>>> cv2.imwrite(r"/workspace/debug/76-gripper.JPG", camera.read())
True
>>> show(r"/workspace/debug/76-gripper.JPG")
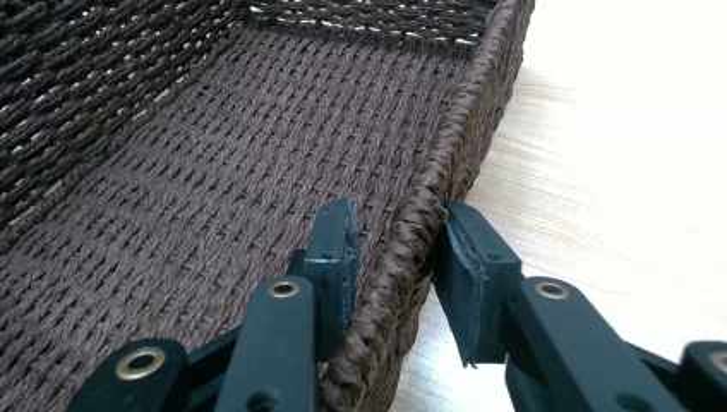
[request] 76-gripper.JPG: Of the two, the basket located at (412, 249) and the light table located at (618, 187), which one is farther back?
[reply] the light table
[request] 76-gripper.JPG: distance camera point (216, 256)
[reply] ~8.0 inches
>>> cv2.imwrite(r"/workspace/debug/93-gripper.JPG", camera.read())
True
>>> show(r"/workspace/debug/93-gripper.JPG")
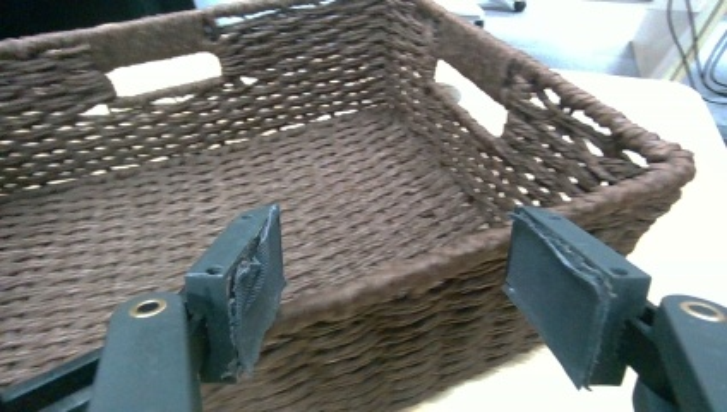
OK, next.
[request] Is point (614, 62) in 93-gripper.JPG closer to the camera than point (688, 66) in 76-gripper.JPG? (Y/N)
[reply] N
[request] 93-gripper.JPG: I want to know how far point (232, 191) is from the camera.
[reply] ~11.6 inches
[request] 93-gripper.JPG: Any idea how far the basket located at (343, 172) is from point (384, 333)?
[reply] ~7.1 inches
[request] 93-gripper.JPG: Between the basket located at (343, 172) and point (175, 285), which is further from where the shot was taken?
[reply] the basket located at (343, 172)
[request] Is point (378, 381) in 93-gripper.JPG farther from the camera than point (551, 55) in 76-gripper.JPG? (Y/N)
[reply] N
